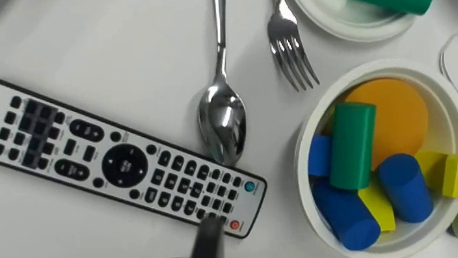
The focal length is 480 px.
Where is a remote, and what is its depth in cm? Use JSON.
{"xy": [111, 157], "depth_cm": 32.5}
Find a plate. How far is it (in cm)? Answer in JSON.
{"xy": [319, 6], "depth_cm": 36.7}
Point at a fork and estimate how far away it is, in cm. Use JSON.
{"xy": [285, 29], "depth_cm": 36.7}
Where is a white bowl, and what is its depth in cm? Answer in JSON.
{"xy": [456, 121], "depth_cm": 37.6}
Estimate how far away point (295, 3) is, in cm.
37.0
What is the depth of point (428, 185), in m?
0.39
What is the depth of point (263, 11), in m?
0.36
